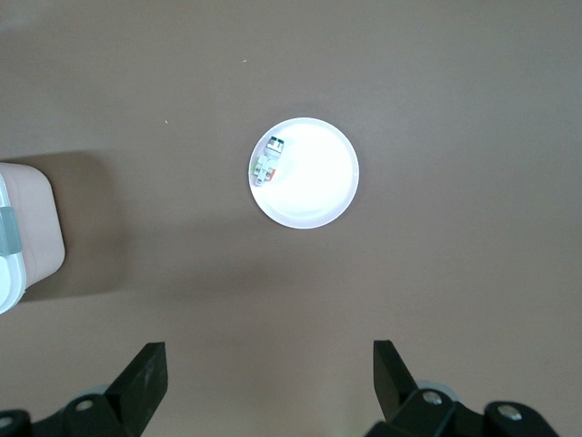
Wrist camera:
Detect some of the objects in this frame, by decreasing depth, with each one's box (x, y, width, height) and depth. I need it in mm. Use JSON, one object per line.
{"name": "white round plate", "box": [248, 117, 111, 112], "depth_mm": 603}
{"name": "white plastic container", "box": [0, 163, 65, 151], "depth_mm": 521}

